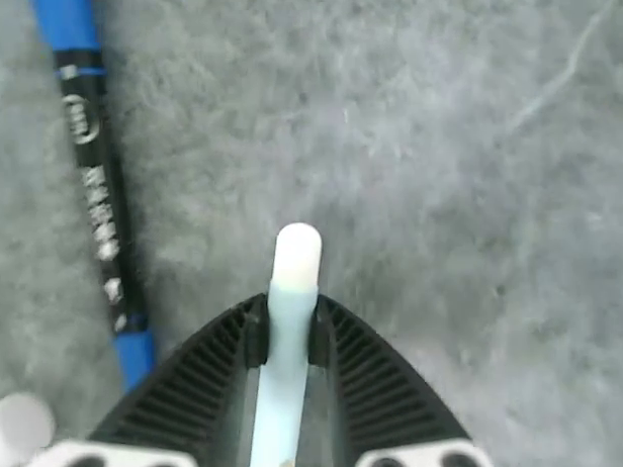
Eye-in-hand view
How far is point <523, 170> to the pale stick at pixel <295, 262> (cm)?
approx 6.5 centimeters

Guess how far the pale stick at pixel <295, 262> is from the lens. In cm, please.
Approximately 12.6 centimeters.

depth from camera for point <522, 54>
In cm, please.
Roughly 11.2 centimeters.

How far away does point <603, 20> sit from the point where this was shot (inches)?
I'd estimate 4.3 inches.

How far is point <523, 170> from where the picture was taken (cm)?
It's 11.9 centimeters away.

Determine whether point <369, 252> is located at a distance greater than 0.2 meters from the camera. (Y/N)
N

